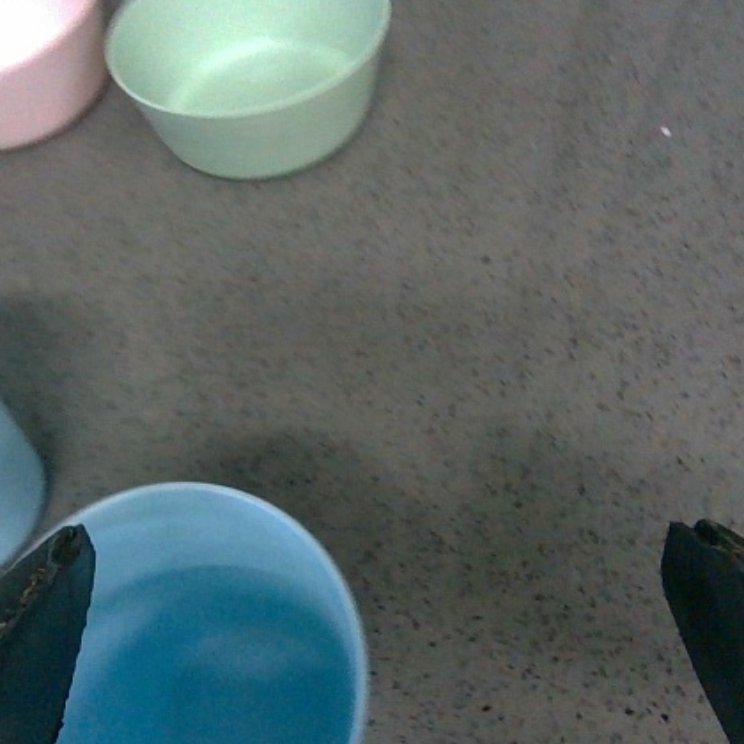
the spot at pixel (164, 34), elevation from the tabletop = 2.6 centimeters
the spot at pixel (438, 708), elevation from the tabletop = 0.0 centimeters
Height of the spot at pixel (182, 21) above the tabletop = 2.6 centimeters
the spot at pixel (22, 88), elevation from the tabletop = 3.4 centimeters
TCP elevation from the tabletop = 11.9 centimeters
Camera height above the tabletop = 21.7 centimeters
